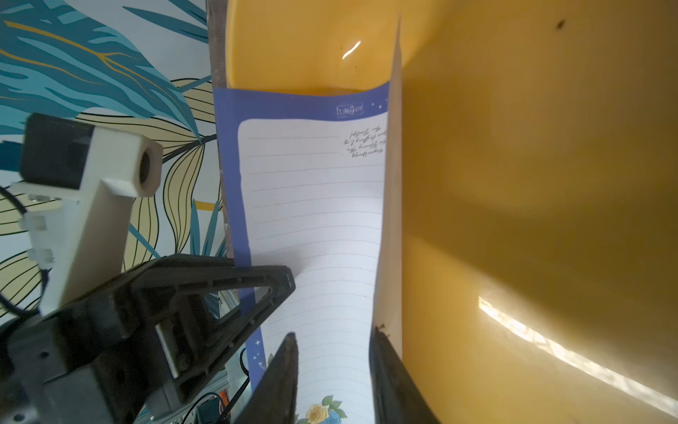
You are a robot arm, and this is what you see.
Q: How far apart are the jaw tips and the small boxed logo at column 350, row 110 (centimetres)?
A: 11.9 cm away.
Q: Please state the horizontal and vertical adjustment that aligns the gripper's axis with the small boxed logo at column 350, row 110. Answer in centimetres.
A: It's 0.9 cm right and 7.3 cm up in the gripper's frame.
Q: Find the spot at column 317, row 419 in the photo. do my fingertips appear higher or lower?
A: In the photo, the fingertips appear higher than the spot at column 317, row 419.
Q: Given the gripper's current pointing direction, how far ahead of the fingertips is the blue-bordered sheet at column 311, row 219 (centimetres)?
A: Looks like 7.6 cm.
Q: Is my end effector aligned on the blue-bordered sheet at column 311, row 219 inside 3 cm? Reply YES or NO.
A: YES
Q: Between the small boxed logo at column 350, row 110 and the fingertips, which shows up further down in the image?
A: The fingertips are further down in the image.
